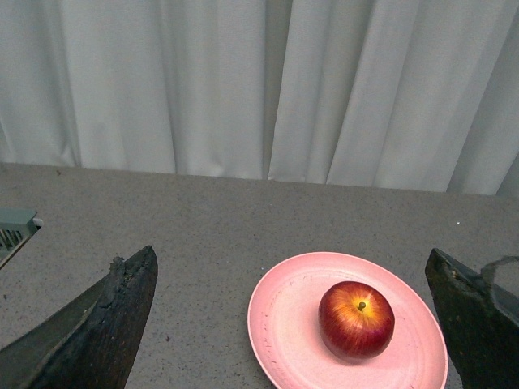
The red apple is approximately 0.077 meters in width.
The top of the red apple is 0.079 meters above the tabletop.
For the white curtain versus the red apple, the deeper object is the white curtain.
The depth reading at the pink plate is 0.382 meters.
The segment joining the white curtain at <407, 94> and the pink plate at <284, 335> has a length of 0.484 meters.
